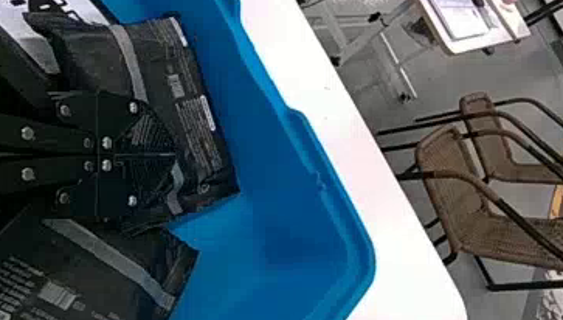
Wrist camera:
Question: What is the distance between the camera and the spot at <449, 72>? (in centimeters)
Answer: It's roughly 280.8 centimeters from the lens.

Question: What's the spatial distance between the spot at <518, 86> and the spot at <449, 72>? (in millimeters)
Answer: About 1916 millimeters.

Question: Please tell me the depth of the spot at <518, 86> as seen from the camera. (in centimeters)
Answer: It's roughly 403.6 centimeters from the lens.

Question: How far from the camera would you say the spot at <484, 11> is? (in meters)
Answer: The camera is 1.207 meters from the spot at <484, 11>.

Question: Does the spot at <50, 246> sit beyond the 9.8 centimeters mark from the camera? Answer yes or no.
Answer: yes

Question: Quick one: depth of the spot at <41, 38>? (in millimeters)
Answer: The depth is 187 millimeters.

